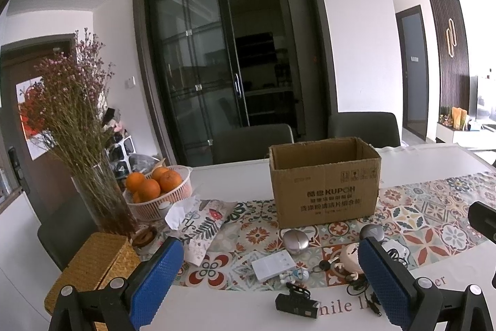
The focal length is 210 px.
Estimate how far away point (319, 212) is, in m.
0.445
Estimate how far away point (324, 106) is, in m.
1.699
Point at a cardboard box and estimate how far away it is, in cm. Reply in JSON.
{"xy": [323, 181], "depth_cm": 40.7}
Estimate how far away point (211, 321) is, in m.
0.289
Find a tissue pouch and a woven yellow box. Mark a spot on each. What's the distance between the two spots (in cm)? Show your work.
Tissue pouch: pixel (201, 224), depth ≈ 44.4 cm
Woven yellow box: pixel (105, 257), depth ≈ 31.1 cm
Difference in the image plane ≈ 19.1 cm
Depth difference = 44.4 - 31.1 = 13.3 cm
Straight-line distance = √(difference in the image plane² + depth difference²) = √(19.1² + 13.3²) = 23.3 cm
